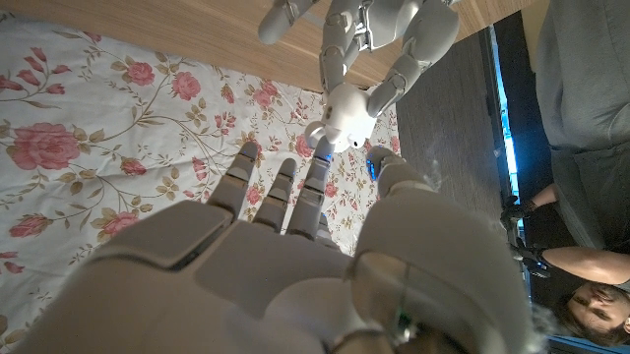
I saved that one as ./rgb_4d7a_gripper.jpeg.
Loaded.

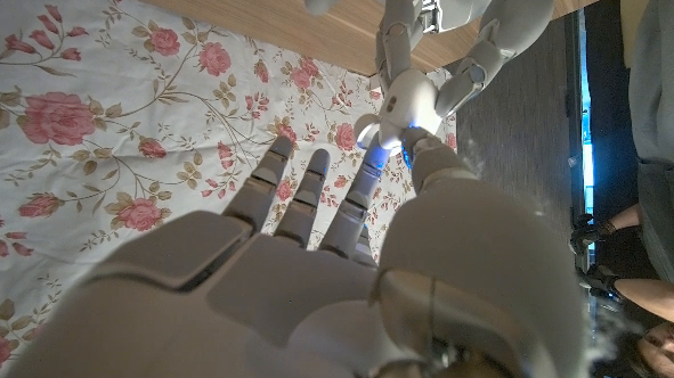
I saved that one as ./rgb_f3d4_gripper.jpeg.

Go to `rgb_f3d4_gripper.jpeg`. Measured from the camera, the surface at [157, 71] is 515 millimetres away.
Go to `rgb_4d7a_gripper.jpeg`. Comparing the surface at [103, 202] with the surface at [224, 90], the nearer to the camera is the surface at [103, 202].
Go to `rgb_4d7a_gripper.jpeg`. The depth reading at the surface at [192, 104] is 554 millimetres.
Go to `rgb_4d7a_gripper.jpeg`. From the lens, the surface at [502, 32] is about 1515 millimetres away.
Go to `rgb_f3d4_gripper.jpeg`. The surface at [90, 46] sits 460 millimetres from the camera.
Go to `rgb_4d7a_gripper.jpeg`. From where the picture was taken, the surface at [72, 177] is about 415 millimetres away.
